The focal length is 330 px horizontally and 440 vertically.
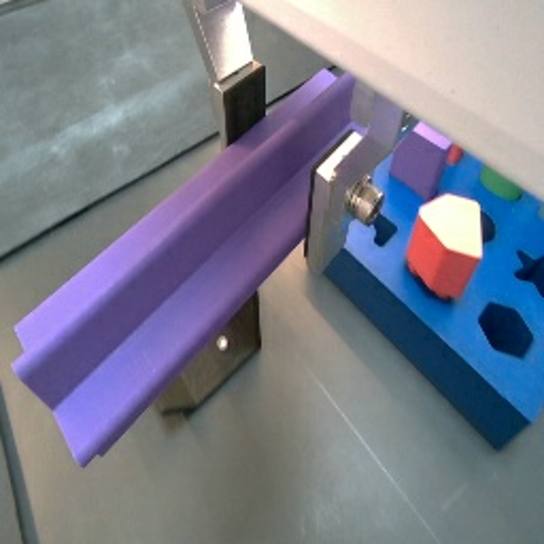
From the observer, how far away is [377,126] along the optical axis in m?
0.10

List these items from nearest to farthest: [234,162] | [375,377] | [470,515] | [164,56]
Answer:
[234,162], [470,515], [375,377], [164,56]

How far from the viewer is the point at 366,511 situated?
0.26 meters

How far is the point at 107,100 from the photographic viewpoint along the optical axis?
45.4cm

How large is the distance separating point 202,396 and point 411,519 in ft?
0.62

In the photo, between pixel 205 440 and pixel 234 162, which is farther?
pixel 205 440

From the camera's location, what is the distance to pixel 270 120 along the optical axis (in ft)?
0.45

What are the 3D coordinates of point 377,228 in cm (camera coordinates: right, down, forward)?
(12.5, -3.7, 37.2)

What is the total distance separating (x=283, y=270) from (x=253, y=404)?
0.12m

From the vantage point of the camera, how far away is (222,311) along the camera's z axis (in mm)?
113

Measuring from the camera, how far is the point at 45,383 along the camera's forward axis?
94 mm

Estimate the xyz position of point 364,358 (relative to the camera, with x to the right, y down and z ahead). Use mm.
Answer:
(98, 65, 330)

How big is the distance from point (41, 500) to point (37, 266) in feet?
0.70

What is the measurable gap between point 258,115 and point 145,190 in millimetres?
365

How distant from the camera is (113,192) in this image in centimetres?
45.6

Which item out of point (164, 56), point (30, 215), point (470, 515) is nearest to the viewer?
point (470, 515)

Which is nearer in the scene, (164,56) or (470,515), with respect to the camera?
(470,515)

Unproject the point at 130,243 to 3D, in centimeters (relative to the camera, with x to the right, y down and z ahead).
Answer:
(-4.4, -0.7, 10.6)

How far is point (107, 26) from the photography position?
1.497 ft

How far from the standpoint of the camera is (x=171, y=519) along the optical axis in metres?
0.27

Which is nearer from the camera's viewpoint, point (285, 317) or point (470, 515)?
point (470, 515)

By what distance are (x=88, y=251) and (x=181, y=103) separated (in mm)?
213

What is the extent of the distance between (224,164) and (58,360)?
0.07 meters
